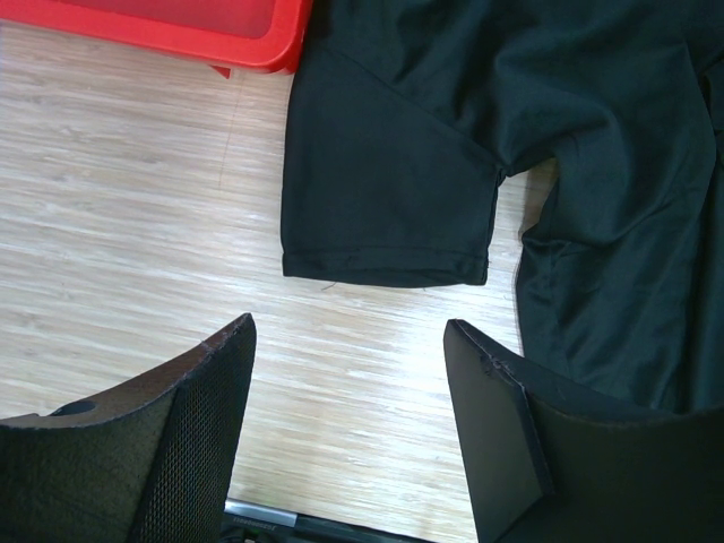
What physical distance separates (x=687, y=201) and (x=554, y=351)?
0.405 ft

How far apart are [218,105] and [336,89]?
3.21 inches

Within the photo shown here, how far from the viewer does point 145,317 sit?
12.72 inches

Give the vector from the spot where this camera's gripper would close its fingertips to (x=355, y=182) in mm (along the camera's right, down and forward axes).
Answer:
(-1, -78, 143)

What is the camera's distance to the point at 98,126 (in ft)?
1.007

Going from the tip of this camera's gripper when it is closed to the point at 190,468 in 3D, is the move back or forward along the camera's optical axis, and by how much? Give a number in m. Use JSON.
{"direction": "back", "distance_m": 0.061}

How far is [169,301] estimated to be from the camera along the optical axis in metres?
0.320

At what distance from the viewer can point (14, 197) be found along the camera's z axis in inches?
12.59

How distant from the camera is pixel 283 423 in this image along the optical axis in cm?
32.6

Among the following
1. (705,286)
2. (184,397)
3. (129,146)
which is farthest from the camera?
(129,146)

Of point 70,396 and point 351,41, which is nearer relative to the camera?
point 351,41

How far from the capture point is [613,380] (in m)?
0.294

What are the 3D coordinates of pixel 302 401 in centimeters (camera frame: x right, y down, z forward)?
(-4.4, 9.2, 32.2)

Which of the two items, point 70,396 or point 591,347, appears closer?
point 591,347

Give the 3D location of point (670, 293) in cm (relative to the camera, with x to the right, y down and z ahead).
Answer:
(19.9, 1.3, 28.5)

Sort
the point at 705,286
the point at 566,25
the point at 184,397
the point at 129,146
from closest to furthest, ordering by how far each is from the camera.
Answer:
the point at 184,397
the point at 566,25
the point at 705,286
the point at 129,146

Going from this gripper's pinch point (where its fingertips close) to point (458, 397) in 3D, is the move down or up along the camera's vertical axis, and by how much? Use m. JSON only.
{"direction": "down", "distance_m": 0.018}

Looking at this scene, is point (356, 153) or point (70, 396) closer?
point (356, 153)

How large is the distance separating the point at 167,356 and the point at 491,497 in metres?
0.283

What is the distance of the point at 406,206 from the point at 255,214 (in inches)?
4.08

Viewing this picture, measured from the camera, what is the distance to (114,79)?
30.2 cm

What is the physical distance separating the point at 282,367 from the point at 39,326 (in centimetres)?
18.9

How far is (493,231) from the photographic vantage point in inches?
11.52

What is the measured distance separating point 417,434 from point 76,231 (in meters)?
0.287

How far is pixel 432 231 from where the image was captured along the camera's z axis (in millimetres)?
293

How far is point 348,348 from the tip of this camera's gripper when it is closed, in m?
0.168

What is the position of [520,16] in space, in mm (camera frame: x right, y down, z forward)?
(93, -152, 259)
